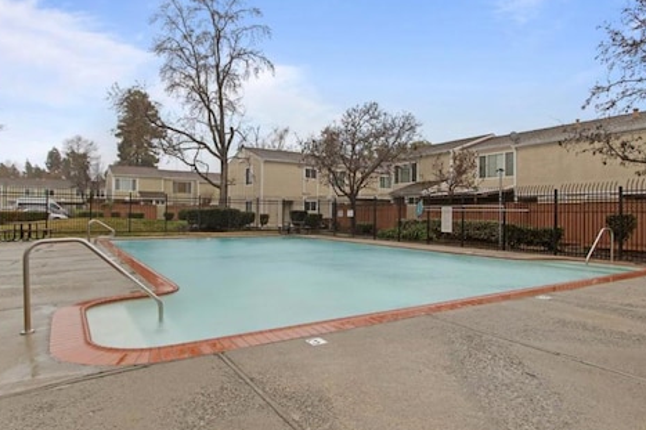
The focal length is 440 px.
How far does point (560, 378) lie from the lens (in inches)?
134

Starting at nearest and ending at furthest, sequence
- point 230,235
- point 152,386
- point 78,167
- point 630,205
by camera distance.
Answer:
point 152,386
point 630,205
point 230,235
point 78,167

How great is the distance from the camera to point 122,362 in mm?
3703

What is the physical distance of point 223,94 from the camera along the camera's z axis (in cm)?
2879

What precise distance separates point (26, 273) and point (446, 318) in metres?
4.56

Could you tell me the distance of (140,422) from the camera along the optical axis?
2.71m

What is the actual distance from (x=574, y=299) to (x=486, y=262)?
5.84 meters

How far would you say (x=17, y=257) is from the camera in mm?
11648

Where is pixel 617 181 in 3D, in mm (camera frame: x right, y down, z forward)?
(13384, -1516, 19745)

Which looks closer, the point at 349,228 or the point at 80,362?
the point at 80,362

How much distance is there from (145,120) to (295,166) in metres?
11.5

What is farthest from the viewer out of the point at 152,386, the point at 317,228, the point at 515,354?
the point at 317,228

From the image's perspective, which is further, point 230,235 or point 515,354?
point 230,235

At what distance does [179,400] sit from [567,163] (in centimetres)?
2333

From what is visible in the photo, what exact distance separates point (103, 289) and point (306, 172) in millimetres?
28469

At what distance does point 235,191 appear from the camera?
122 feet

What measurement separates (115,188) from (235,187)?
14276 millimetres

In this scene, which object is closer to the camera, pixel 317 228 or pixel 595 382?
pixel 595 382

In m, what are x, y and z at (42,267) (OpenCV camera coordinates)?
(-6.18, 1.15, 9.88)

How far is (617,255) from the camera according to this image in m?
12.7

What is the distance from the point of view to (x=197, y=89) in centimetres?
2825

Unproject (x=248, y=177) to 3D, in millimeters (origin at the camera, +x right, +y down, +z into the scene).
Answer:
(-5920, -2984, 35271)

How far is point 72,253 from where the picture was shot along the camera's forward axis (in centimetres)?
1307
